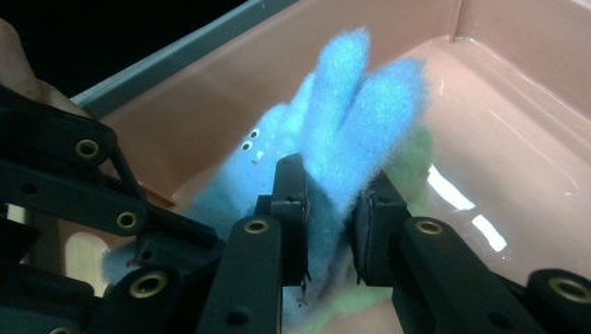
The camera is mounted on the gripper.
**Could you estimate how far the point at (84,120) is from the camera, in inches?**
3.0

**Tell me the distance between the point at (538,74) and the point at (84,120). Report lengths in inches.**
8.8

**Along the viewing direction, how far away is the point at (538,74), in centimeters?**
17.6

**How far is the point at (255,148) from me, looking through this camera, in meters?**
0.130

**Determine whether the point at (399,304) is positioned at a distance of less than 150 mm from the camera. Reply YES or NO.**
YES

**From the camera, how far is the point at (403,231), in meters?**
0.071

